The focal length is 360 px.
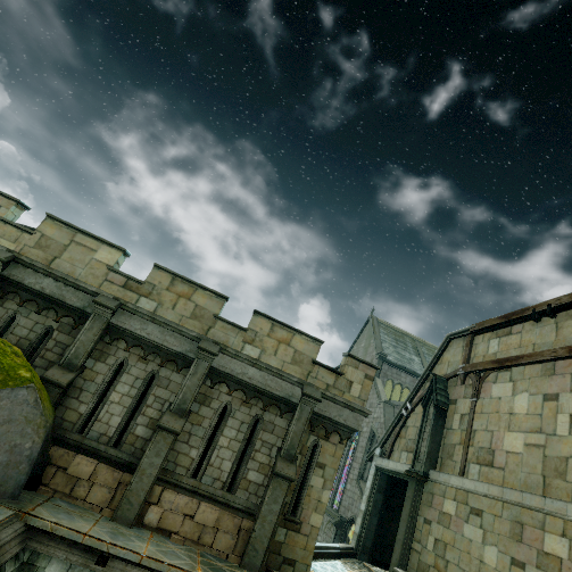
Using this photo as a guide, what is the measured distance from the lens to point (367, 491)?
55.5 ft

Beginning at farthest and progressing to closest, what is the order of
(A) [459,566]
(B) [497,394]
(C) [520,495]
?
(B) [497,394] > (A) [459,566] > (C) [520,495]

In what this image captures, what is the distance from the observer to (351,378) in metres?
12.2

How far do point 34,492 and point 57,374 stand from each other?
2.79m

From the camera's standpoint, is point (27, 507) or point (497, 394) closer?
point (27, 507)

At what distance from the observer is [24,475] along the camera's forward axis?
28.0 ft

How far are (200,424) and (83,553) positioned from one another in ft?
12.3

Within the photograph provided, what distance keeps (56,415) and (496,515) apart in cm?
1243

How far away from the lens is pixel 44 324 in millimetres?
10908

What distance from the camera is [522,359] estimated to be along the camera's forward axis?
1150 cm

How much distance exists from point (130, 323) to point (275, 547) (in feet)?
25.2

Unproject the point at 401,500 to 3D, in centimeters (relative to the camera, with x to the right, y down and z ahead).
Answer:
(563, 1039, 1720)

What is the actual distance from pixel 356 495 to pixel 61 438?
24.3m

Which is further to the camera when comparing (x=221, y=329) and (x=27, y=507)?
(x=221, y=329)

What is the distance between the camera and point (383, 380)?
117 feet

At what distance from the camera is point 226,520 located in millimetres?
10126

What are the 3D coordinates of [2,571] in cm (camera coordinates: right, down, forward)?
(-502, 511, 683)

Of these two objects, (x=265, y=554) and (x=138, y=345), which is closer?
(x=265, y=554)

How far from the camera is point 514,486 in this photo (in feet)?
32.9

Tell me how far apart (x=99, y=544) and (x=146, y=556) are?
1.02m

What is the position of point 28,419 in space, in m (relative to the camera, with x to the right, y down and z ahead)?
(-5.85, 3.07, 8.74)

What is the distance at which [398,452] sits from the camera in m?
16.3

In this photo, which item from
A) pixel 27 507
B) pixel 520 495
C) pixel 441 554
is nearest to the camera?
pixel 27 507
